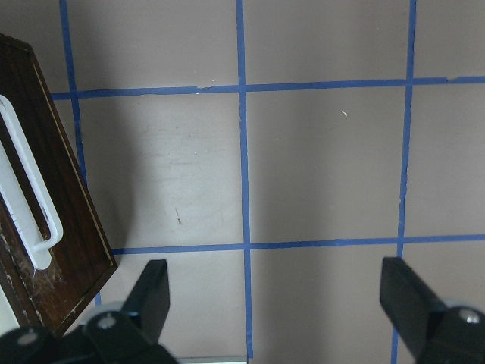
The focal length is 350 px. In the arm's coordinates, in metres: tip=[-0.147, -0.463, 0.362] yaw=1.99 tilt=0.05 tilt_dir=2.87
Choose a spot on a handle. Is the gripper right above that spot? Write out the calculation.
Handle: at (38, 246)
Where the gripper would land: (254, 165)
Error right in the image ≈ -0.224 m
Error up in the image ≈ -0.057 m
Image right, in the arm's axes = (cos(yaw), sin(yaw)) = (cos(1.99), sin(1.99)) = (-0.407, 0.913)
Image up, in the arm's axes = (-sin(yaw), cos(yaw)) = (-0.913, -0.407)
Move = error right * image right + error up * image up = -0.224 * (-0.407, 0.913) + (-0.057) * (-0.913, -0.407) = (0.143, -0.181) m
Goal = tip + move = (-0.147, -0.463) + (0.143, -0.181) = (-0.004, -0.644) m
Distance to move = sqrt(0.143^2 + (-0.181)^2) = 0.231 m
Lined up (within 0.02 m)? 0.231 >= 0.02, so no
